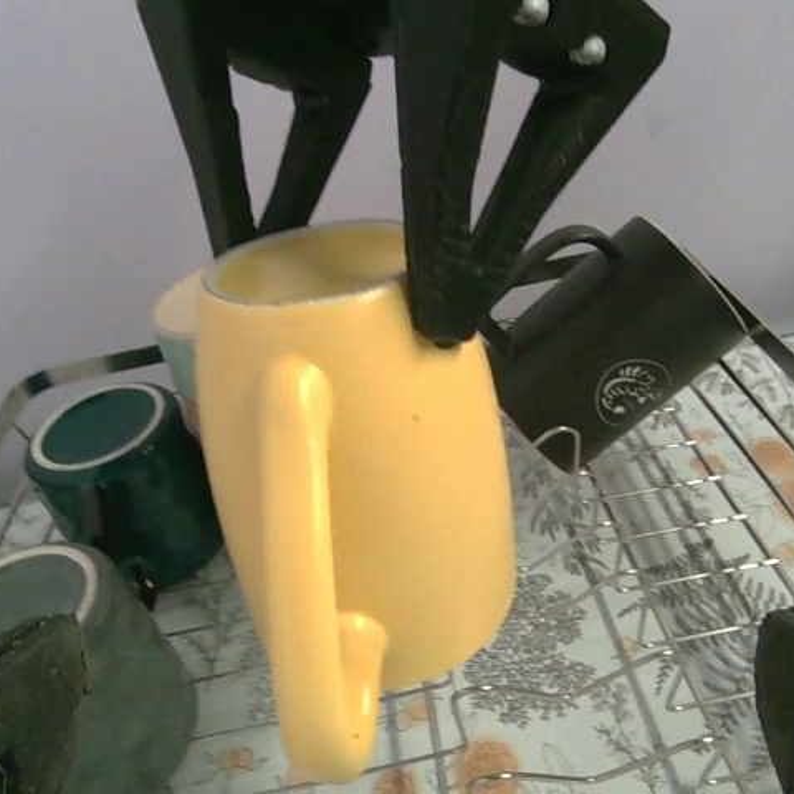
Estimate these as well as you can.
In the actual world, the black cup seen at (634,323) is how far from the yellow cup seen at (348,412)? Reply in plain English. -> I get 22.7 centimetres.
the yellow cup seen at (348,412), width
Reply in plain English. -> 7.0 centimetres wide.
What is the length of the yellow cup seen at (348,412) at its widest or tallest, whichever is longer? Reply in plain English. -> It measures roughly 11.7 centimetres.
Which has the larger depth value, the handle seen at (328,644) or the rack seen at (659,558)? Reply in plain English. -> The rack is more distant.
